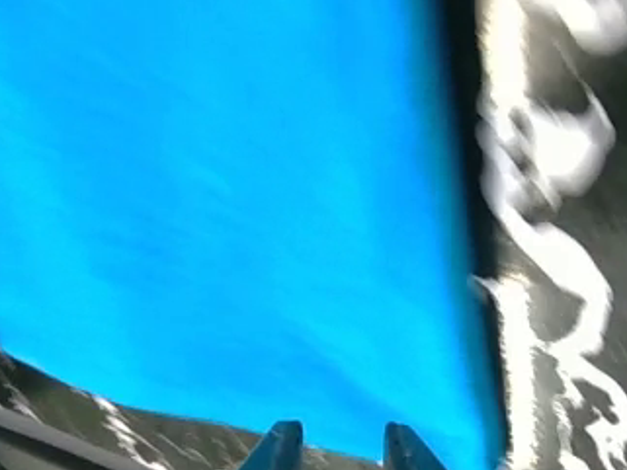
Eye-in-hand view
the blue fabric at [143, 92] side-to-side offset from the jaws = Left: 4.7cm.
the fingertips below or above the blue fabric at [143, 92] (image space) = Below.
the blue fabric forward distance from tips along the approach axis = 7.9cm.
